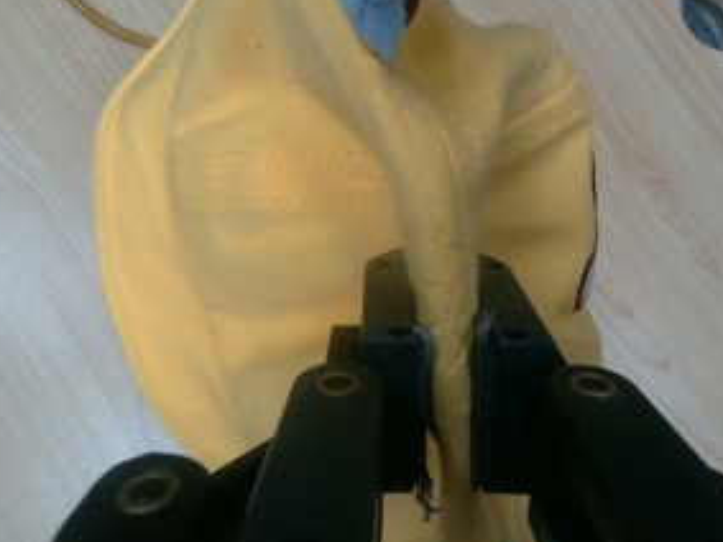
- Is it the yellow hat seen at (x=348, y=185) or the point at (x=662, y=302) that's closer to the camera?
- the yellow hat seen at (x=348, y=185)
- what is distance of the point at (x=583, y=392) to the camera
- around 6.9 centimetres
- Can you measure the yellow hat seen at (x=348, y=185) to the point at (x=200, y=198)?
- around 4.9 centimetres
- ok so the point at (x=93, y=387) and the point at (x=634, y=144), which one is further away from the camera in this shot
- the point at (x=634, y=144)
- how far apart the point at (x=93, y=387) and the point at (x=634, y=144)
- around 30.6 centimetres
- Kindly provide the distance between the point at (x=233, y=492) and the point at (x=583, y=392).
- around 4.4 centimetres
